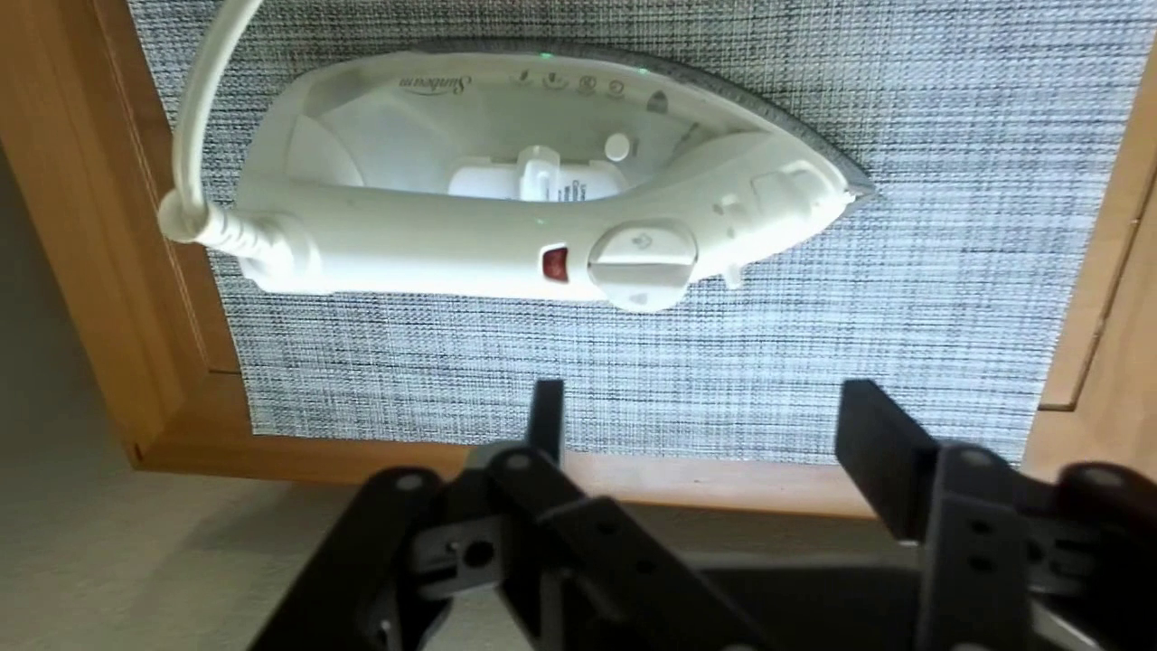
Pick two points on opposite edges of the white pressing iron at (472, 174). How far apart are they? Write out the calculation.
Physical span ≈ 20.2 cm
Opposite edges: (173, 133), (829, 225)
Apparent span = √((829 - 173)² + (225 - 133)²) = 662 px
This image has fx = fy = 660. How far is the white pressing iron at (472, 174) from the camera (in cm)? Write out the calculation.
Distance from the camera = focal length × physical span / apparent span = 660 × 20.2 / 662 = 20.1 cm
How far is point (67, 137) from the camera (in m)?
0.345
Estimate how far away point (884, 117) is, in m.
0.289
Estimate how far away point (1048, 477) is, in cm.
36.1
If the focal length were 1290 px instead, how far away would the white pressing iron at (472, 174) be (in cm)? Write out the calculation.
Distance from the camera = focal length × physical span / apparent span = 1290 × 20.2 / 662 = 39.4 cm
